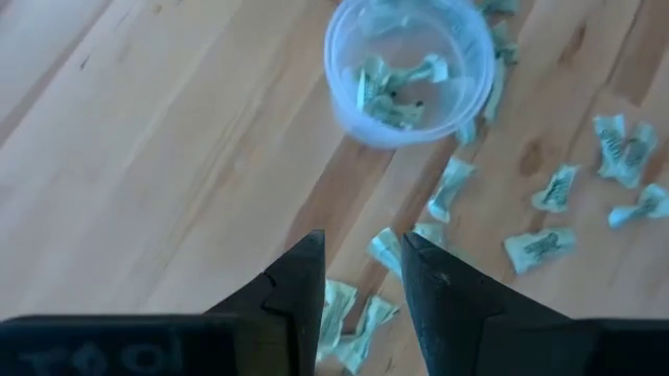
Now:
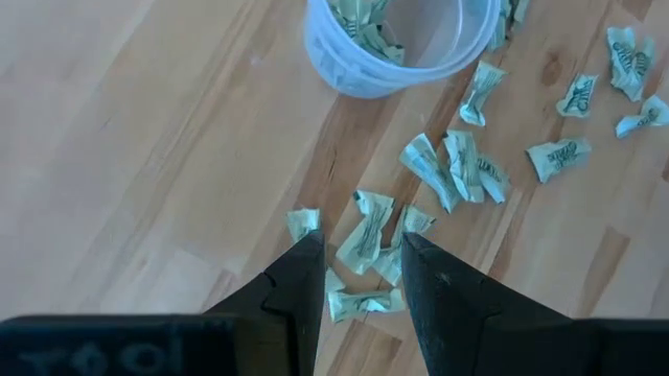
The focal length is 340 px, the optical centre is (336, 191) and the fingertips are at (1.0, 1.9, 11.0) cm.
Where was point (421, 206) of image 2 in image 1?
[386, 296]
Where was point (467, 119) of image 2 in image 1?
[434, 214]
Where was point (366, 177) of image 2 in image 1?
[338, 260]
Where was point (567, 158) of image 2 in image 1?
[547, 249]
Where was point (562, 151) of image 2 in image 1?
[541, 243]
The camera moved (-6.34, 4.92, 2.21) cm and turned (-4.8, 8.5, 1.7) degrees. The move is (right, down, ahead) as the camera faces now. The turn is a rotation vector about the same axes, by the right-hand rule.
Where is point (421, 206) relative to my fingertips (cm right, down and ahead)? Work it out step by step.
In image 1: (386, 296)
Lens distortion: small
With the camera's turn undone = (386, 296) rotated by (4.8, -8.5, -1.7) degrees = (337, 264)
Parallax in x = 337 − 421 = -84 px
Pixels from centre = 337 − 336 = 1 px
Depth = (focal length × move right − pixels from centre × move ahead) ÷ parallax = (340 × (-6.34) − 1 × 2.21) ÷ (-84) = (-2155.6 − 2.21) ÷ (-84) = -2157.81 ÷ (-84) = 25.7 cm
Right of the camera = (x − centre x) × depth ÷ focal length = (421 − 336) × 25.7 ÷ 340 = 6.4 cm
Down from the camera = (y − centre y) × depth ÷ focal length = (206 − 191) × 25.7 ÷ 340 = 1.1 cm
Offset = (right, down, depth) − fingertips = (6.4, 1.1, 25.7) − (1.0, 1.9, 11.0) = (5.4, -0.8, 14.7) cm
Between the fingers? no
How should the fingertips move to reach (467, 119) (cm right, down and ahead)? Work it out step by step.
In image 1: (434, 214)
Lens distortion: small
With the camera's turn undone = (434, 214) rotated by (4.8, -8.5, -1.7) degrees = (381, 183)
Parallax in x = 381 − 467 = -86 px
Pixels from centre = 381 − 336 = 45 px
Depth = (focal length × move right − pixels from centre × move ahead) ÷ parallax = (340 × (-6.34) − 45 × 2.21) ÷ (-86) = (-2155.6 − 99.45) ÷ (-86) = -2255.05 ÷ (-86) = 26.2 cm
Right of the camera = (x − centre x) × depth ÷ focal length = (467 − 336) × 26.2 ÷ 340 = 10.1 cm
Down from the camera = (y − centre y) × depth ÷ focal length = (119 − 191) × 26.2 ÷ 340 = -5.5 cm
Offset = (right, down, depth) − fingertips = (10.1, -5.5, 26.2) − (1.0, 1.9, 11.0) = (9.1, -7.4, 15.2) cm
Between the fingers? no
